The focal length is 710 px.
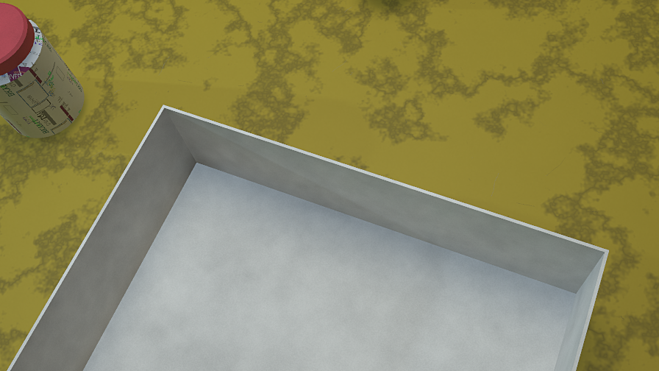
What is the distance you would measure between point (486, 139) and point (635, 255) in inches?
5.41

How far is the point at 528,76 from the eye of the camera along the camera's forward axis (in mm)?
576

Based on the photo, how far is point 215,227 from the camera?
0.544 meters

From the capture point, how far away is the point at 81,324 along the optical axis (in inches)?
19.06

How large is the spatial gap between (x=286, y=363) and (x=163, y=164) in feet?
0.556

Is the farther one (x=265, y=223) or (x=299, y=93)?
(x=299, y=93)

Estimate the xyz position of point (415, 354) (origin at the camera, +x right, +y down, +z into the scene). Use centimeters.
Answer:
(5.9, 11.6, 48.6)

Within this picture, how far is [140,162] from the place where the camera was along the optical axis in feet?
1.606

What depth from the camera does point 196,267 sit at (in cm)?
53.1

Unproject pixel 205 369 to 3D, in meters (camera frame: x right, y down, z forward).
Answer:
(-0.087, 0.129, 0.497)

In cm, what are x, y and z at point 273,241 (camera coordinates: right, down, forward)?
(-4.2, 4.2, 53.4)

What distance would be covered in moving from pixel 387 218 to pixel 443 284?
2.41 inches

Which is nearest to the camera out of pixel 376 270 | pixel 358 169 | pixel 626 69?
pixel 358 169

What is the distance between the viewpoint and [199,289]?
52.3 centimetres

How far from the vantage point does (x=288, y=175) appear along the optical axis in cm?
51.5

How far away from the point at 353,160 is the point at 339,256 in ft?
0.270

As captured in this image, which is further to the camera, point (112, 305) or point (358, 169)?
point (112, 305)

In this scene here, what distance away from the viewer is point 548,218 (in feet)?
1.712

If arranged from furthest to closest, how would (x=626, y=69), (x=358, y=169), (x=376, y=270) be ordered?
1. (x=626, y=69)
2. (x=376, y=270)
3. (x=358, y=169)

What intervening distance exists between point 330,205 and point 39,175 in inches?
9.73

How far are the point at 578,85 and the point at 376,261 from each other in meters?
0.220

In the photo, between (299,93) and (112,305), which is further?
(299,93)

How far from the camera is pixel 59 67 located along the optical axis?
565mm
